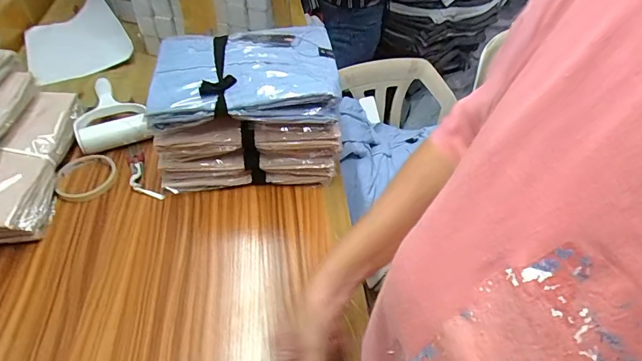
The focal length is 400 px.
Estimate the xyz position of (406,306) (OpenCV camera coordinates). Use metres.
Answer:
(0.048, 0.071, 0.228)

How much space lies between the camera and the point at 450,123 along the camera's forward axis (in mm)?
400

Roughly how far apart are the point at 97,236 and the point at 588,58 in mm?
586

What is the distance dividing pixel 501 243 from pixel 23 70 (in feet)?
2.403

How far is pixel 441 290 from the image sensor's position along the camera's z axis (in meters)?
0.208

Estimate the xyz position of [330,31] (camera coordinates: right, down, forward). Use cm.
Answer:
(2.7, -41.3, 111.9)

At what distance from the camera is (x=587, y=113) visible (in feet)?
0.565

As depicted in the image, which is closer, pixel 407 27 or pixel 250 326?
pixel 250 326

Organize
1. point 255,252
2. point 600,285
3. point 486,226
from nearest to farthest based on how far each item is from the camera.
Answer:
point 600,285, point 486,226, point 255,252

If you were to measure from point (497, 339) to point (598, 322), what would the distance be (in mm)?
43

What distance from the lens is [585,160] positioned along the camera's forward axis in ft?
0.549

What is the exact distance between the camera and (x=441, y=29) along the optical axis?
1581 mm

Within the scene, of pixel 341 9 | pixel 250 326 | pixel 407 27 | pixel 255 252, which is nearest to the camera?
pixel 250 326

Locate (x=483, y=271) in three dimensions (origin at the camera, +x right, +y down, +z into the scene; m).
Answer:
(0.078, 0.044, 0.194)

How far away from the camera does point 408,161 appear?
42.6 centimetres

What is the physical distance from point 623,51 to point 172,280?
19.82 inches

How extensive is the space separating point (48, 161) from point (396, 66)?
82.1cm

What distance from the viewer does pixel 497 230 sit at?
19.2cm

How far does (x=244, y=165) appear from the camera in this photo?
0.593 m

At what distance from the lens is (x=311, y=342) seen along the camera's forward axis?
0.381 m

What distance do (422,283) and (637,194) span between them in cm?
10.6

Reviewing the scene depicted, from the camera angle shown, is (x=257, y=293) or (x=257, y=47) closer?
(x=257, y=293)
